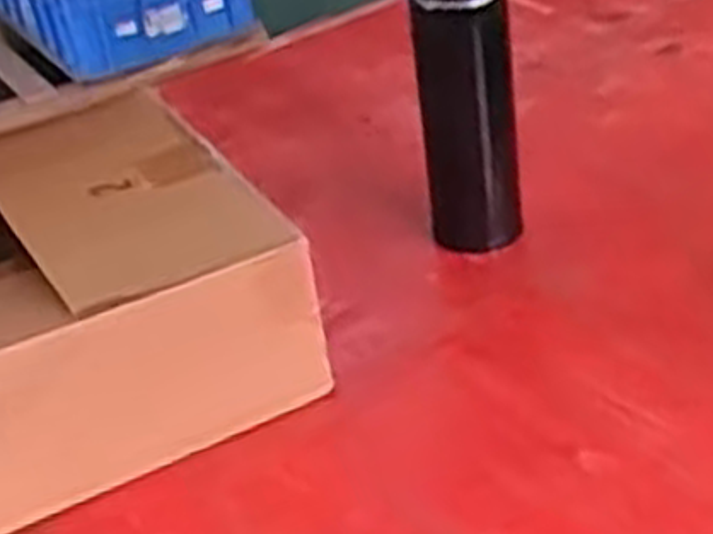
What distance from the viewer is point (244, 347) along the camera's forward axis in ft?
2.32

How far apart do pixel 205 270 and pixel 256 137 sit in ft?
1.17

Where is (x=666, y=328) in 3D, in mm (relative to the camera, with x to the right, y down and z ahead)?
(184, 36, 759)

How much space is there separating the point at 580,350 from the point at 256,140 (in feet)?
1.20

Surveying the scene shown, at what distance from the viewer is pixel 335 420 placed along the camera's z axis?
0.73 m

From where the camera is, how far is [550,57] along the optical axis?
3.576 feet

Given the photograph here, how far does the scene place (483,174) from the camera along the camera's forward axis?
855 millimetres

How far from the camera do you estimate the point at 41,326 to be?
653mm

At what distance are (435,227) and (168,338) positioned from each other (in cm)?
24.4

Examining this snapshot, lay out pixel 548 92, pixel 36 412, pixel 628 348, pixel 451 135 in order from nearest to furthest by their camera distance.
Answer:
pixel 36 412 → pixel 628 348 → pixel 451 135 → pixel 548 92

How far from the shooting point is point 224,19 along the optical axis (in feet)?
9.18

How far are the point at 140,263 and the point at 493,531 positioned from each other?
9.88 inches

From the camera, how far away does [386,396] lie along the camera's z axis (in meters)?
0.74

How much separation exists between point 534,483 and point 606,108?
1.443 ft

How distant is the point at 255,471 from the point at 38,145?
25.2cm

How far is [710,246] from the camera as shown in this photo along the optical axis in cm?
83.1

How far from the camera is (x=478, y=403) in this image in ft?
2.38

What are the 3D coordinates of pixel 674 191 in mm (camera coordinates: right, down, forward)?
(225, -54, 907)

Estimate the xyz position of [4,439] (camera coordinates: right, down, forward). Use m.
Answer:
(-0.172, 0.085, 0.659)

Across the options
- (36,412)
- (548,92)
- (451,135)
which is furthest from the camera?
(548,92)

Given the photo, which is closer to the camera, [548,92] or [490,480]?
[490,480]

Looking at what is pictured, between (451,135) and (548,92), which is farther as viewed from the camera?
(548,92)
